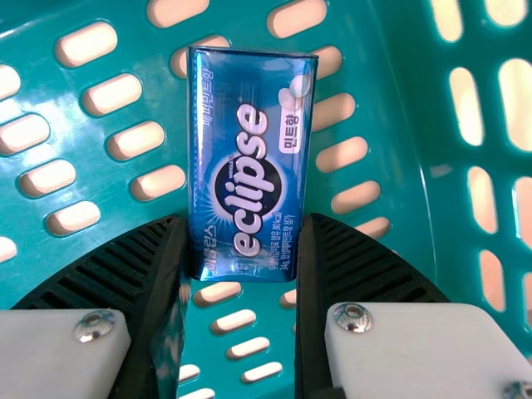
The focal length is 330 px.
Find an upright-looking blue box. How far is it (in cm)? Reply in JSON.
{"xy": [250, 97], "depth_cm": 9.8}
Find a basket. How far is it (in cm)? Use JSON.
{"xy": [420, 162], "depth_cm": 13.7}
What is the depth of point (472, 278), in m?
0.136
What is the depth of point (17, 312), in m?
0.069
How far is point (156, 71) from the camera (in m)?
0.119
